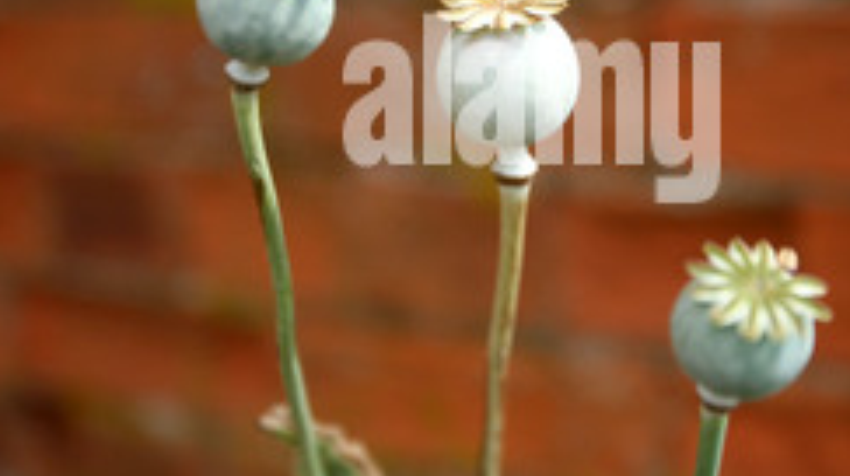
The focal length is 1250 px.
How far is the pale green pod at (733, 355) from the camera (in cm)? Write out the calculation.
Endpoints: (668, 323), (812, 359)
Real span ≈ 3.0 cm
Span in pixels = √((812 − 668)² + (359 − 323)²) = 148 px
Depth = focal length × real span / span in pixels = 1250 × 3.0 / 148 = 25.3 cm
